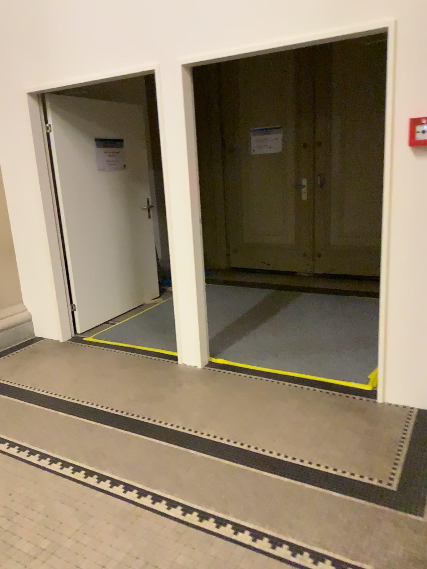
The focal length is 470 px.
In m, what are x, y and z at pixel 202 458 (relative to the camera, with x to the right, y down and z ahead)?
(-0.05, 0.88, 2.31)

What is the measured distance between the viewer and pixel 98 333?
4.14 m

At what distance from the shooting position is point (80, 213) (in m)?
4.09

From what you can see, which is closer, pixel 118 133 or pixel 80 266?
pixel 80 266

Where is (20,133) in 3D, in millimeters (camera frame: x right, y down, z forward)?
(-1522, -1146, 3725)

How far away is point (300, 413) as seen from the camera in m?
2.67

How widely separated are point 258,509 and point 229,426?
0.64 metres

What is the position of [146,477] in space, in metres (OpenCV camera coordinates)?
(-0.31, 0.93, 2.19)

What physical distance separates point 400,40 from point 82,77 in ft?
6.83

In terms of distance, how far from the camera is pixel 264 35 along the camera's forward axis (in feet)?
8.52

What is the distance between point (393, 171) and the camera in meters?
2.40

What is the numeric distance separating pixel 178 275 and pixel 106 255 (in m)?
1.43

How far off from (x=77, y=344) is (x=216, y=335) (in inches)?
45.4

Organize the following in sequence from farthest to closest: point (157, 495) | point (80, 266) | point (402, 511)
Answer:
point (80, 266) → point (157, 495) → point (402, 511)

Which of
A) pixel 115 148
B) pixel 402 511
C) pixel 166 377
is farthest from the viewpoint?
pixel 115 148

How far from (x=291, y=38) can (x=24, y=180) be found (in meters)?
2.40

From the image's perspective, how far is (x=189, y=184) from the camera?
307 centimetres

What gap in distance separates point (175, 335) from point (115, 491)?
136 centimetres

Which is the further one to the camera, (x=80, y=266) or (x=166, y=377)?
(x=80, y=266)

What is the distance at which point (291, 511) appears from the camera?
192 centimetres

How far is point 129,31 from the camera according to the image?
303 centimetres

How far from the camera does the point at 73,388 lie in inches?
124

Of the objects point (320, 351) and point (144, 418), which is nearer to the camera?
point (144, 418)
